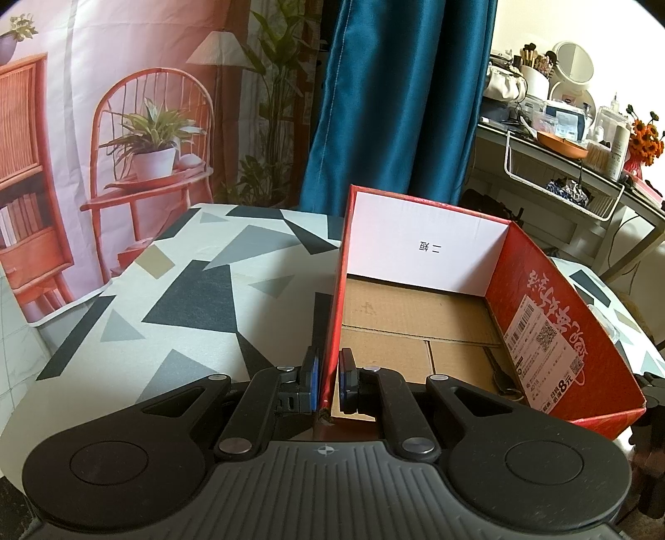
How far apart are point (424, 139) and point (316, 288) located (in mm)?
413

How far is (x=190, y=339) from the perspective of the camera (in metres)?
0.300

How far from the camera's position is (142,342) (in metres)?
0.281

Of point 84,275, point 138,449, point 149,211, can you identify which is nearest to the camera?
point 138,449

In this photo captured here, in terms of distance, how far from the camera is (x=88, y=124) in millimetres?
548

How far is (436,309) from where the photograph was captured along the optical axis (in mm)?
388

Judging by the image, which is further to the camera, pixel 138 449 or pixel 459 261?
pixel 459 261

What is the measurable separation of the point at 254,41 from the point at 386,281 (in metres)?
0.986

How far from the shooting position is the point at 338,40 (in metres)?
0.408

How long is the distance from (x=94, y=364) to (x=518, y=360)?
461 mm

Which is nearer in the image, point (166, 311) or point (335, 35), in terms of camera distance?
point (166, 311)

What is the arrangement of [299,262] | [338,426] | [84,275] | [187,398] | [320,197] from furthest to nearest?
[84,275] > [320,197] > [299,262] > [338,426] > [187,398]

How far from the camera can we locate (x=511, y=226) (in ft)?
1.195

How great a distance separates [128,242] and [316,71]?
1023mm

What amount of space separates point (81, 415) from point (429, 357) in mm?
357

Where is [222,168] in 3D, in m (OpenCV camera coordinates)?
(-0.373, -0.398, 1.009)

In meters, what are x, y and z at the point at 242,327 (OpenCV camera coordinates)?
(-0.092, 0.050, 0.326)

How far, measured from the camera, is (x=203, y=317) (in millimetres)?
329

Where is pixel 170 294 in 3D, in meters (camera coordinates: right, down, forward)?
(-0.195, 0.017, 0.352)

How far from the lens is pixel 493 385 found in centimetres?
28.9

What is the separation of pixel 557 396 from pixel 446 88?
1.888 feet

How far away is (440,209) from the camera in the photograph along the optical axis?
369 mm
